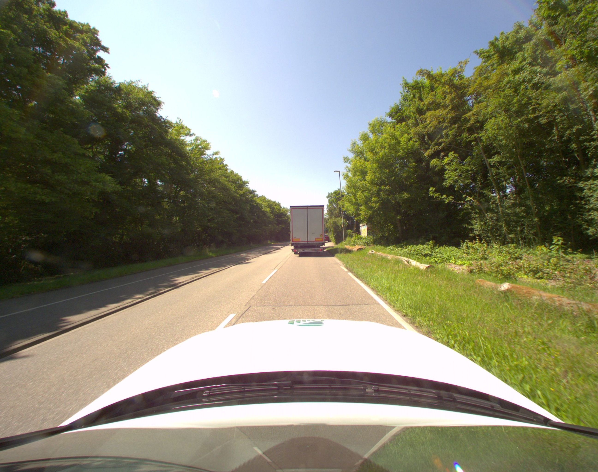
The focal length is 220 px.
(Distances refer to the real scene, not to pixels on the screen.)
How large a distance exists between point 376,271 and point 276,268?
494cm

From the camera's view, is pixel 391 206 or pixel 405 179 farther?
pixel 391 206

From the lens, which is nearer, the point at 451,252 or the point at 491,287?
the point at 491,287

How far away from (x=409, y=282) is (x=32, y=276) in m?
18.1

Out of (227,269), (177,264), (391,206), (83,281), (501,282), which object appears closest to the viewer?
(501,282)

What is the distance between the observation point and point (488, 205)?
14.2m

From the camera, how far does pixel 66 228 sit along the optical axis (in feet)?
36.7

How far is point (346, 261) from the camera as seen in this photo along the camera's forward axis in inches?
436

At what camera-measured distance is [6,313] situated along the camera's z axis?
18.2 ft

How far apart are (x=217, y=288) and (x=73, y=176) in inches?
389

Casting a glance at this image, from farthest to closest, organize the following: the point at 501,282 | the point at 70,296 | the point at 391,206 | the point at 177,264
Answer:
the point at 391,206, the point at 177,264, the point at 70,296, the point at 501,282

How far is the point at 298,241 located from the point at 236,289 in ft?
31.4

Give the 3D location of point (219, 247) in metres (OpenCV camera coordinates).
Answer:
(-11.38, 1.68, 30.25)

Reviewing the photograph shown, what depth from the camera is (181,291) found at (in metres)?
7.44

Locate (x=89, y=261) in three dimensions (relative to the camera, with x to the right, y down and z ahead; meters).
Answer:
(-14.94, 1.83, 15.65)

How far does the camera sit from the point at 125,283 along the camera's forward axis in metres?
9.19

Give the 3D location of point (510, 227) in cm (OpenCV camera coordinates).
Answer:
(1114, -38, 1203)

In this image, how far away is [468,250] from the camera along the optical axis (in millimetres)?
11581

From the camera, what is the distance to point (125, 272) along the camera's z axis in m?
11.3

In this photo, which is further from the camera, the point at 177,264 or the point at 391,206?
the point at 391,206

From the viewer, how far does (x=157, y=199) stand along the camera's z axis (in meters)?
17.5

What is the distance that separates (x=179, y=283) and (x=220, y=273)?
2.47 m

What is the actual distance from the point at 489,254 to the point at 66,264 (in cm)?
2493
